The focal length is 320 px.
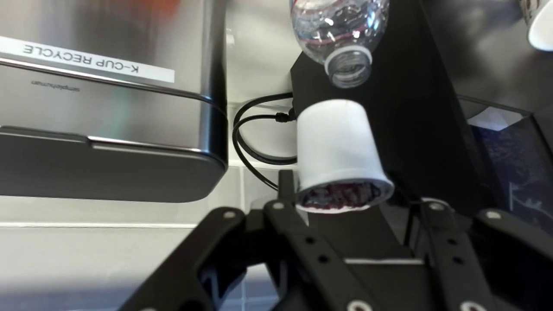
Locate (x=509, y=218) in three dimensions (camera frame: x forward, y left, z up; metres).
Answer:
(0.116, -0.084, -0.023)

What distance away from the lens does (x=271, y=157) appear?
20.89 inches

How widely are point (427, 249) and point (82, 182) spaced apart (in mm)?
255

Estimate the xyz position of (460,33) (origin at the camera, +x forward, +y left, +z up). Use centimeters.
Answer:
(24.7, -14.2, 9.6)

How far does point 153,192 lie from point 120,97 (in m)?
0.10

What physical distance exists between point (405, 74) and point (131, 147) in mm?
207

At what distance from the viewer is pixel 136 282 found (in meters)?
0.40

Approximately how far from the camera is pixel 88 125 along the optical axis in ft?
0.66

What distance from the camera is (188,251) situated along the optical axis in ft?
0.32

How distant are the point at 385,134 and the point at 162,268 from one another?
0.696 ft

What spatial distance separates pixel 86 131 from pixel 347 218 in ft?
0.71

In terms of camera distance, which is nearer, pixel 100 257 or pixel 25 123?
pixel 25 123

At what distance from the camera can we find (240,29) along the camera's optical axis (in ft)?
1.32

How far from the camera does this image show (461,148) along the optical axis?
0.20 metres

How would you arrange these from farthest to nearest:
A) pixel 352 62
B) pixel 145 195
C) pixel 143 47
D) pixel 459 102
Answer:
pixel 145 195 → pixel 143 47 → pixel 459 102 → pixel 352 62

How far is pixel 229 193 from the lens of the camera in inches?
19.73

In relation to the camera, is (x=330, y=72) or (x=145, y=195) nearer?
(x=330, y=72)

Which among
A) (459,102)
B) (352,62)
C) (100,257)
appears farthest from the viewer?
(100,257)

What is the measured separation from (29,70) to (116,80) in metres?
0.05

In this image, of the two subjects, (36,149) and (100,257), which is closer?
(36,149)

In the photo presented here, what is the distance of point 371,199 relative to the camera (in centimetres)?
15.6

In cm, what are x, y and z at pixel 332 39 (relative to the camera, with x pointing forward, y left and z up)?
(19.6, -3.4, 7.2)

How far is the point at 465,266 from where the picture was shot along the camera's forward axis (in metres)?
0.09
